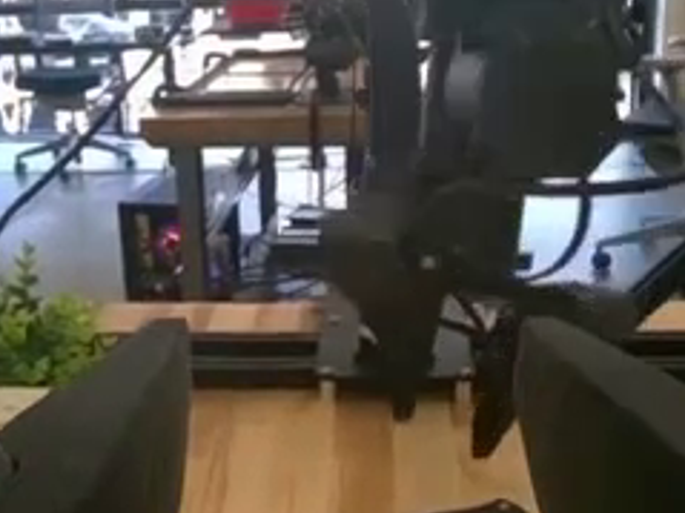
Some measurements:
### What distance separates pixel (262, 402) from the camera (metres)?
0.74

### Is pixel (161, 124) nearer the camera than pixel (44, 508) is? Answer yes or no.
no

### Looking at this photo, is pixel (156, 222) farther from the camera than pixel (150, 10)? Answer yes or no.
no

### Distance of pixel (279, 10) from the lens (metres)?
2.29

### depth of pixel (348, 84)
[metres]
2.07

